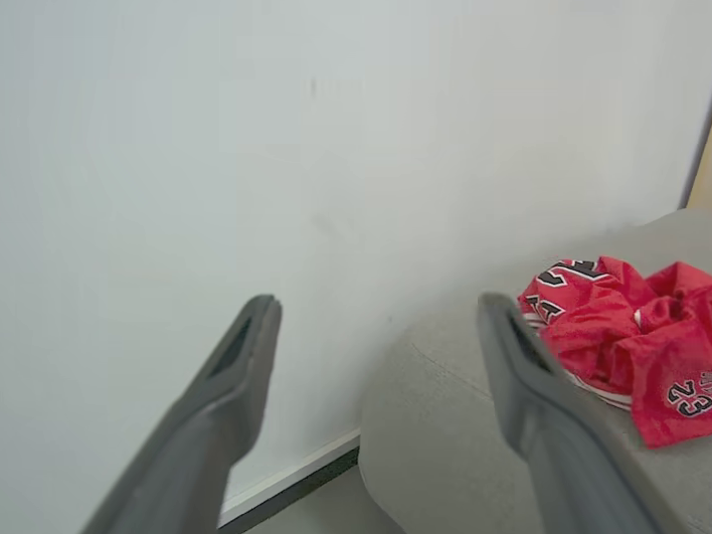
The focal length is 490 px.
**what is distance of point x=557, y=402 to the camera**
Somewhere near 72 millimeters.

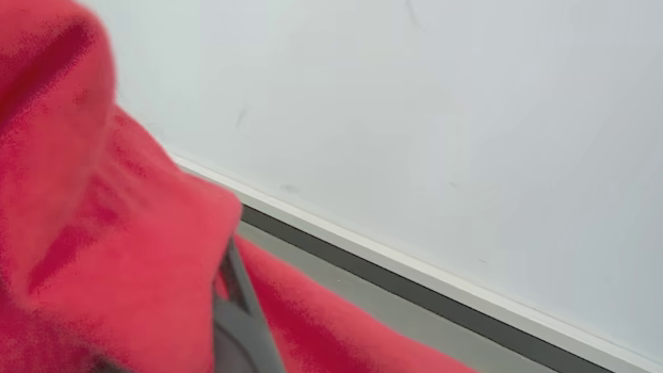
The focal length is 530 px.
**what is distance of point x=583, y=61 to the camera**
Somewhere near 493 millimeters.

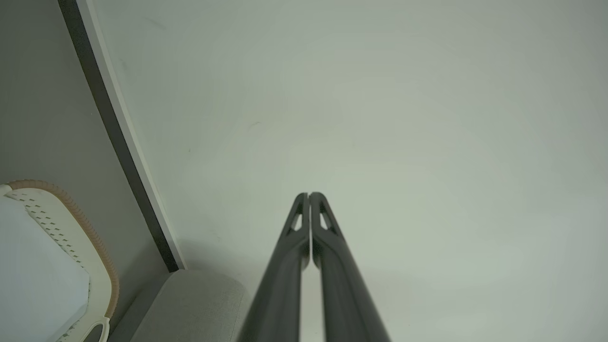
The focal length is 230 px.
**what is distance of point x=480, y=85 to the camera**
Somewhere near 490 millimeters.

